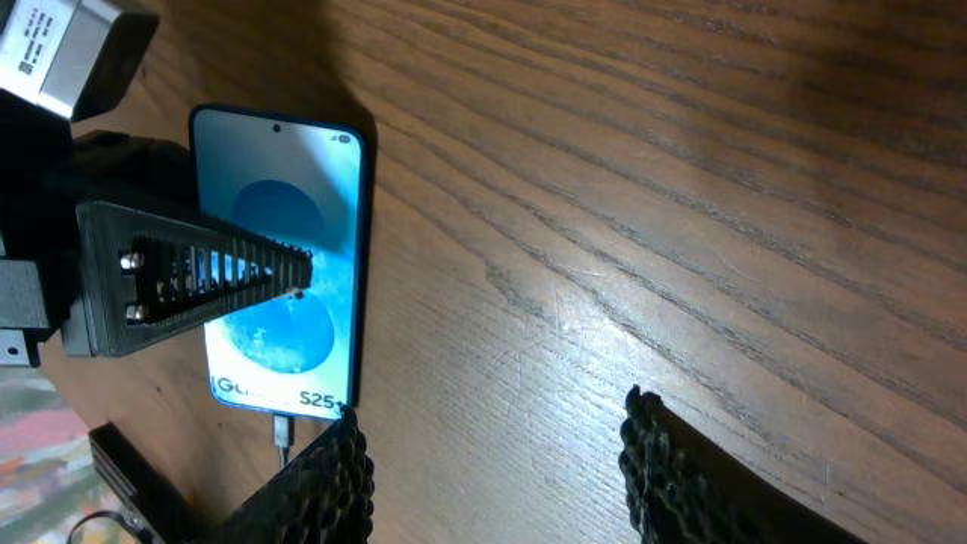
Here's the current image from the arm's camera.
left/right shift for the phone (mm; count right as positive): -84
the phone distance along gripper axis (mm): 135
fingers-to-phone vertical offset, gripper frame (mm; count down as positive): -21
